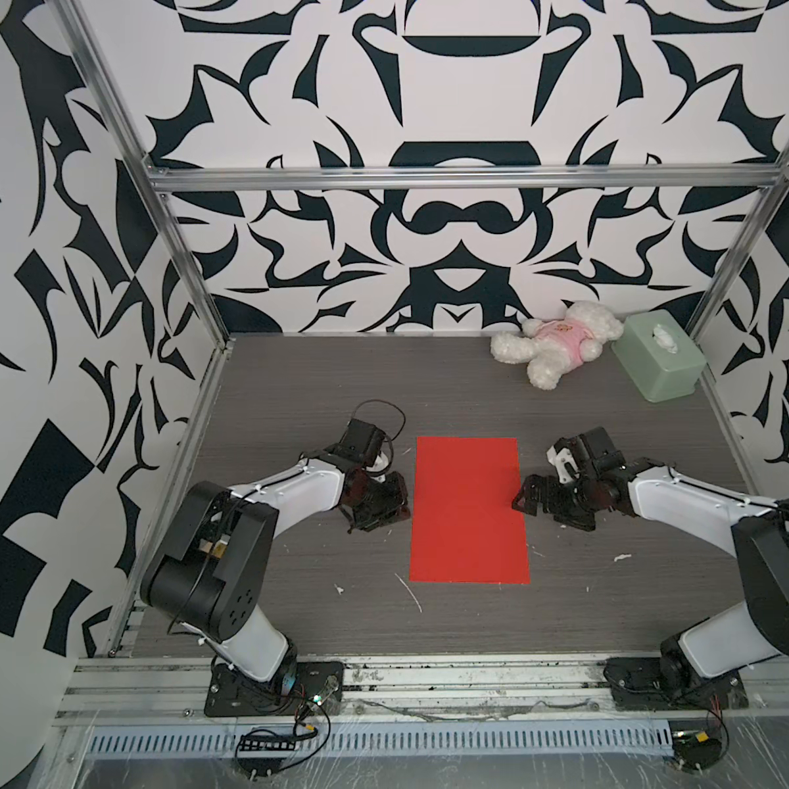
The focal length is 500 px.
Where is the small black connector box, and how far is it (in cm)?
(692, 747), 73.0 cm
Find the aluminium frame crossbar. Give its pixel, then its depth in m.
(757, 175), 0.945 m
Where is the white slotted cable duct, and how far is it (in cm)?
(399, 740), 71.7 cm
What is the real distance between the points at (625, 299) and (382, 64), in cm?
73.0
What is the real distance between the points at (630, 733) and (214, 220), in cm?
115.6
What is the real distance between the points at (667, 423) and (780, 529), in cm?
59.9
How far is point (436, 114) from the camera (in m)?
0.866
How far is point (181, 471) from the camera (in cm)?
102.7
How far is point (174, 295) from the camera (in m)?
1.070
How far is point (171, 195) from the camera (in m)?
0.971
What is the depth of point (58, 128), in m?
0.748
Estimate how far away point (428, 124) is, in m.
0.879
